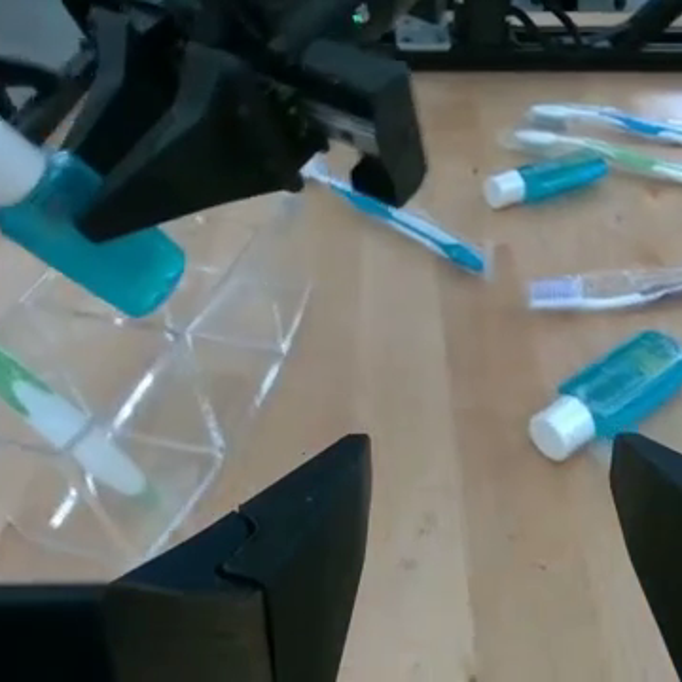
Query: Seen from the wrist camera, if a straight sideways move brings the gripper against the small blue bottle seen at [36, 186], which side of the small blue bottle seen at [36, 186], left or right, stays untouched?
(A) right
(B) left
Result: (B) left
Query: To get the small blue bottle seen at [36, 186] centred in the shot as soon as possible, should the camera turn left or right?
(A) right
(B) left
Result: (B) left
